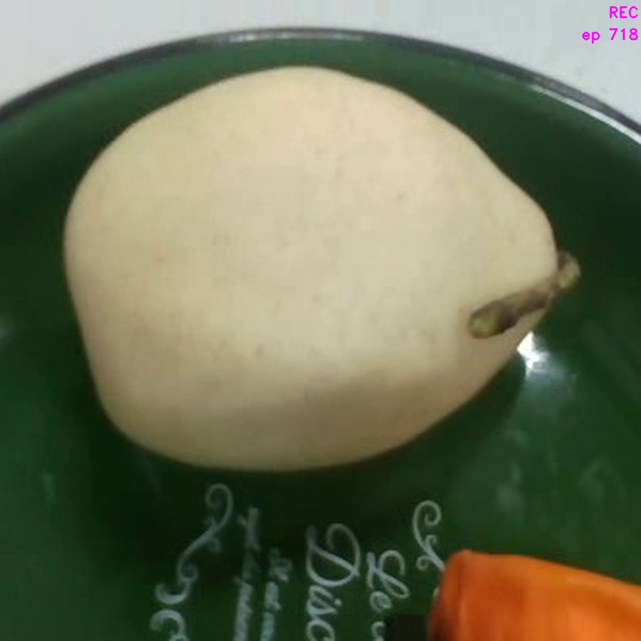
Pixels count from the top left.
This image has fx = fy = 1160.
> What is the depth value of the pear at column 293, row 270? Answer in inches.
about 7.9in
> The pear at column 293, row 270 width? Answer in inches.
about 3.3in
